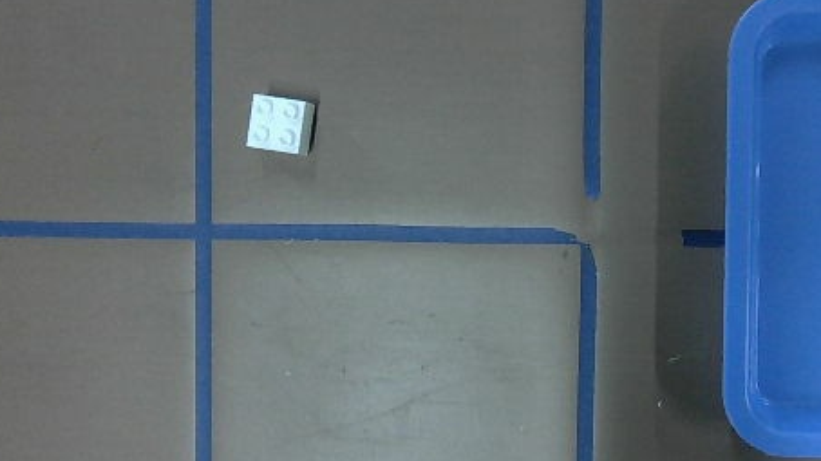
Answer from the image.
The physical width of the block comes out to 4 centimetres.
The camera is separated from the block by 51 centimetres.
